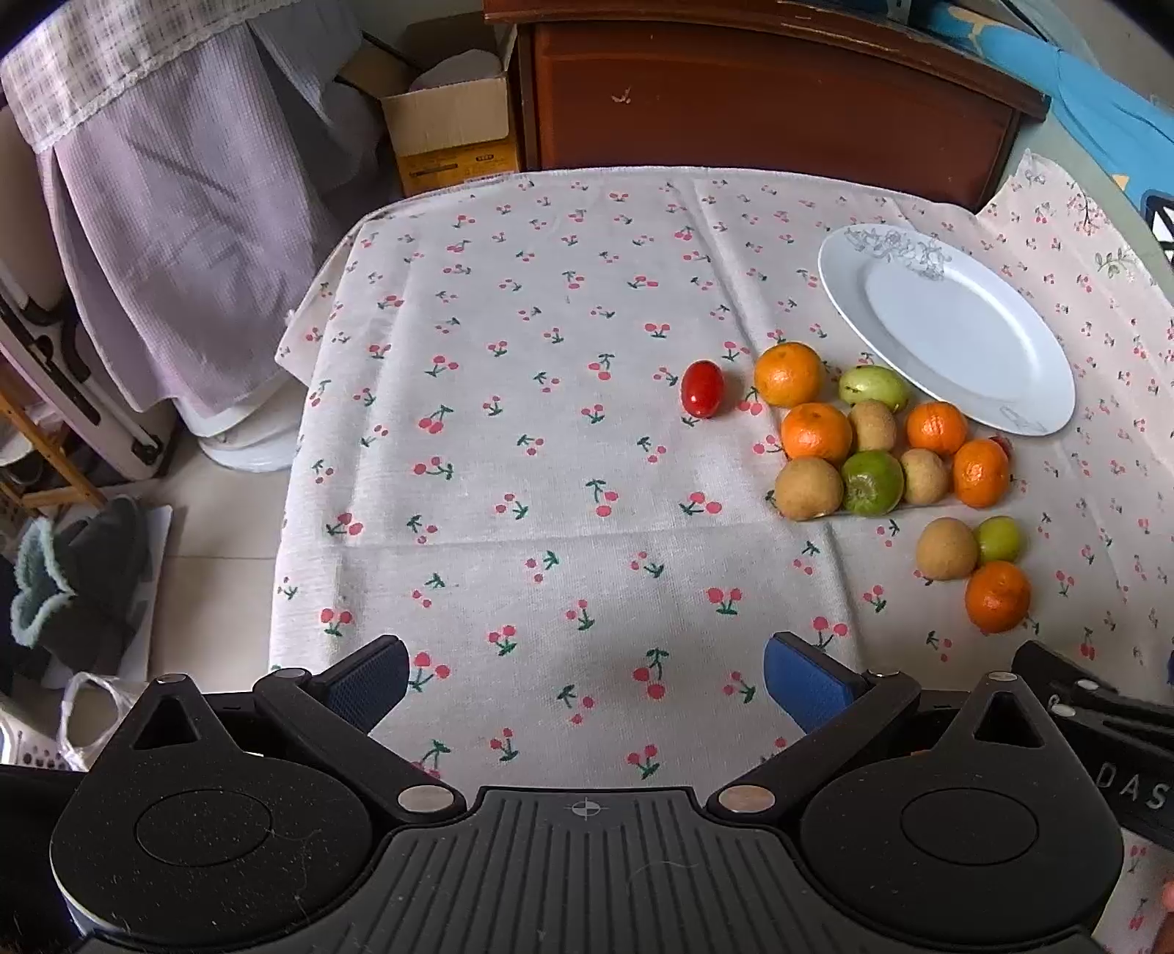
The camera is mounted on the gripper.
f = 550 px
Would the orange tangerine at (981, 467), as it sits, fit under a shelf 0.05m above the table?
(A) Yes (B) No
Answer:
A
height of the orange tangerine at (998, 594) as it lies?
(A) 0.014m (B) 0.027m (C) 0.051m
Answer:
B
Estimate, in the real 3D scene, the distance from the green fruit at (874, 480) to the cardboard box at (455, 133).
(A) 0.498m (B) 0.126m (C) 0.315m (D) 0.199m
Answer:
A
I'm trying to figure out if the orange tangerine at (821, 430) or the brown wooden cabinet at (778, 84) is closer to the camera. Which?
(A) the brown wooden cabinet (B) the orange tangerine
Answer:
B
